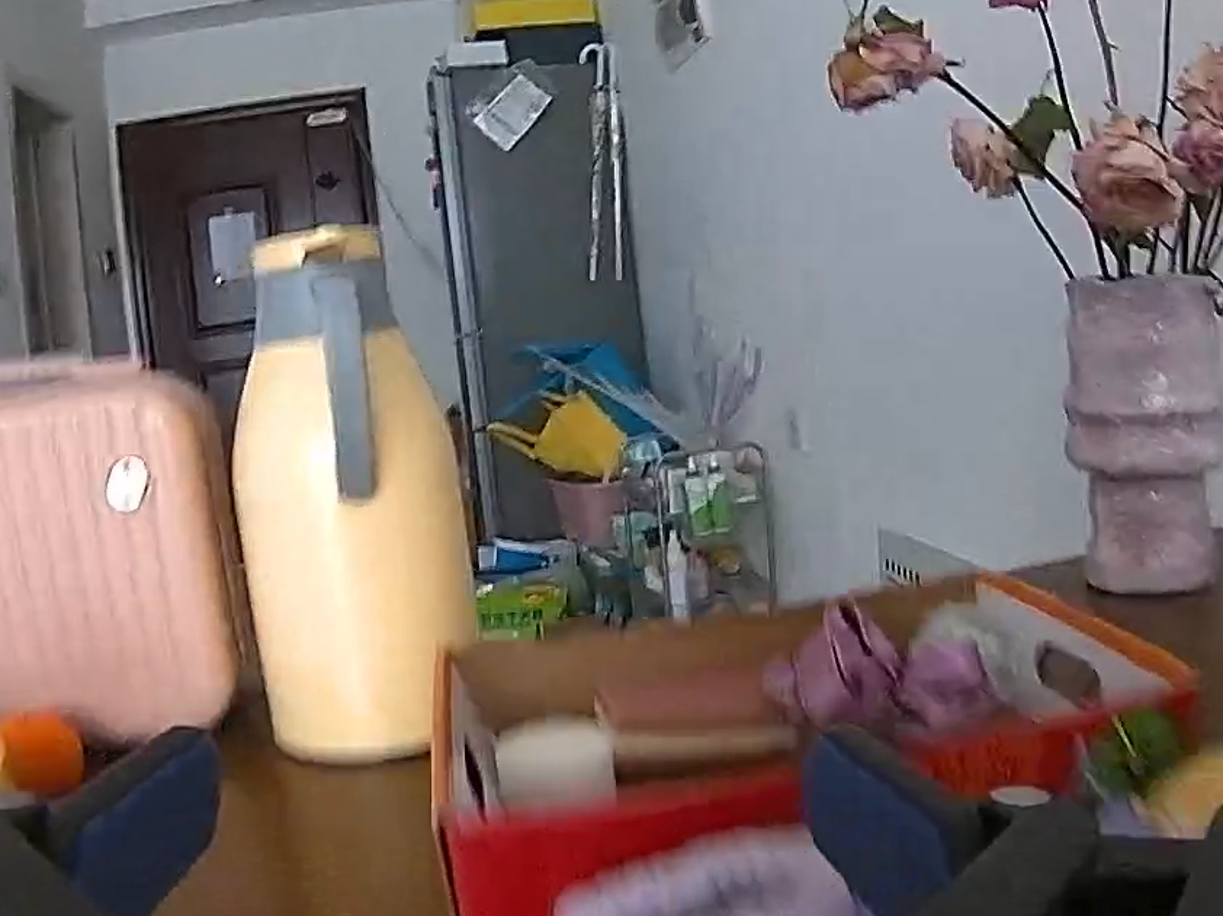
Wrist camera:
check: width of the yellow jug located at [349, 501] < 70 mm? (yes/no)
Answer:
no
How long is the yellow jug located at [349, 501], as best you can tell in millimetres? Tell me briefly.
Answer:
Estimated 311 mm.
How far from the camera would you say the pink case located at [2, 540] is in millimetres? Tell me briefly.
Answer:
The pink case located at [2, 540] sits about 624 mm away.
